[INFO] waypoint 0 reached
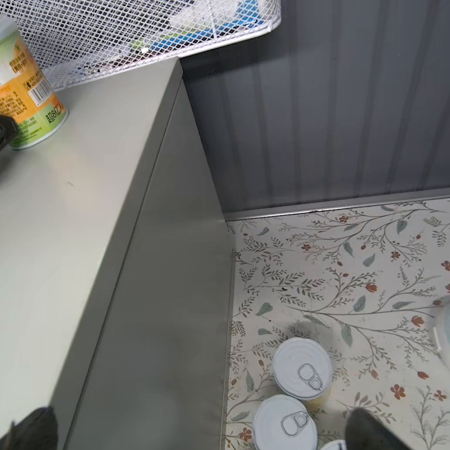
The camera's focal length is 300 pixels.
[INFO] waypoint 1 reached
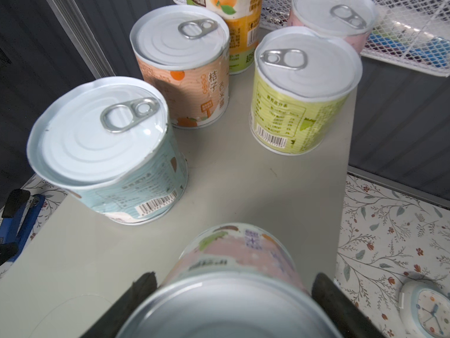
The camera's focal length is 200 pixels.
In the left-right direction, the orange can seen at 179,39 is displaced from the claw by 4.0 centimeters to the left.
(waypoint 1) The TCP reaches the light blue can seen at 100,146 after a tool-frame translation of 7.2 centimeters to the left, 5.0 centimeters up and 4.1 centimeters forward.
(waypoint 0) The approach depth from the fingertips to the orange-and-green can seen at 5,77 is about 25.2 centimeters.
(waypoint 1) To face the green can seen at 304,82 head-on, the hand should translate 5.0 centimeters to the right and 7.8 centimeters up.
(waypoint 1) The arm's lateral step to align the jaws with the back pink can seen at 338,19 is 9.1 centimeters to the right.
